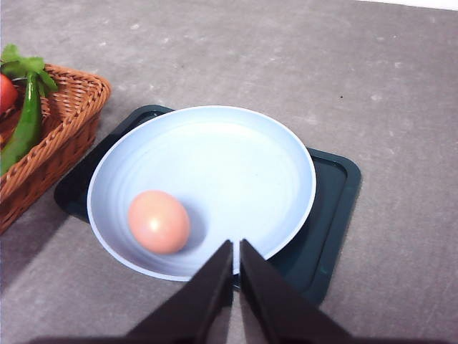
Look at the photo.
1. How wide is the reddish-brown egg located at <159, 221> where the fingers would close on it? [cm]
5.5 cm.
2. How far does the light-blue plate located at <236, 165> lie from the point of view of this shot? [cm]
32.3 cm.
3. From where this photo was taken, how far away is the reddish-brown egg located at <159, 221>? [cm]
24.1 cm.
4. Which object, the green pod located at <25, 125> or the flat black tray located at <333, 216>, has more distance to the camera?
The green pod.
